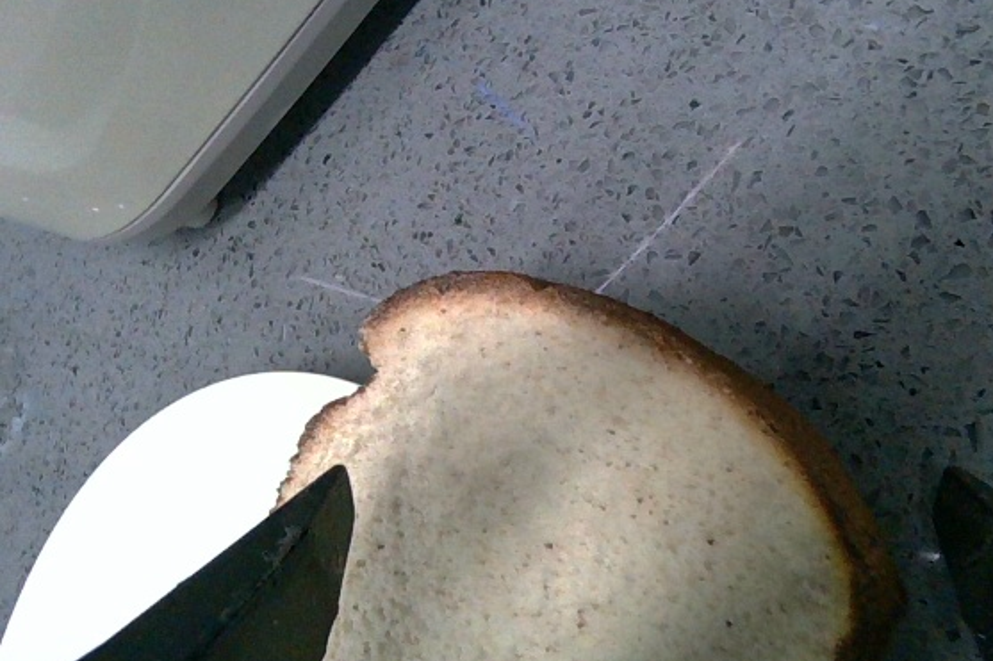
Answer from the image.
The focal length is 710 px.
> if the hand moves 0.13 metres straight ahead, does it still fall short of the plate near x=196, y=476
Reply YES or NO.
NO
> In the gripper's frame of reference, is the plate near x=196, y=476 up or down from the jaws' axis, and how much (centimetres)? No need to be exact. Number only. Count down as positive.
5
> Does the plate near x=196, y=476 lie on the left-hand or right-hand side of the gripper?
left
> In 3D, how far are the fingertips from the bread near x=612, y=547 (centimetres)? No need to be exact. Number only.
1
